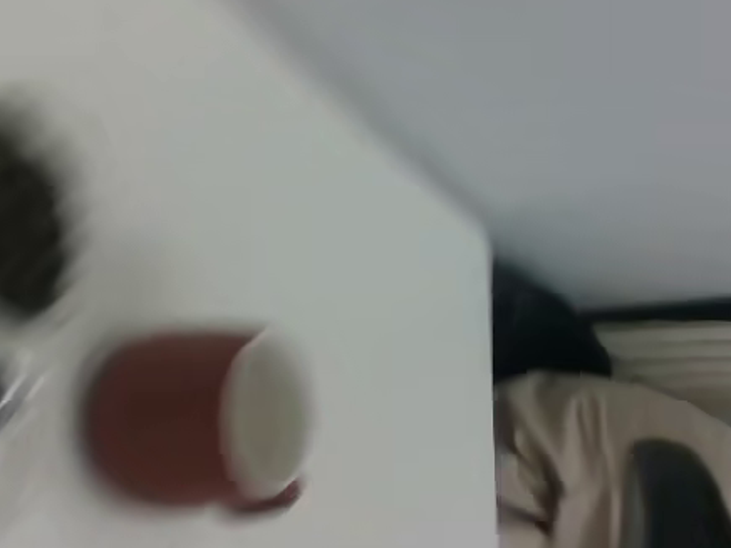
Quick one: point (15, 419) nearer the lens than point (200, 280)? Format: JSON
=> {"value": true}
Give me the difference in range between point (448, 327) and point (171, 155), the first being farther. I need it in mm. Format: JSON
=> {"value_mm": 344}
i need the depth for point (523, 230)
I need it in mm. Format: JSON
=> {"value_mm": 1056}
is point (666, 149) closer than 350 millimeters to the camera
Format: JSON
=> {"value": false}
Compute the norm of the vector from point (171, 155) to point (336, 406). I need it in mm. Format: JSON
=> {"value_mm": 234}
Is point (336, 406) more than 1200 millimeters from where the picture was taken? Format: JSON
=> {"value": false}
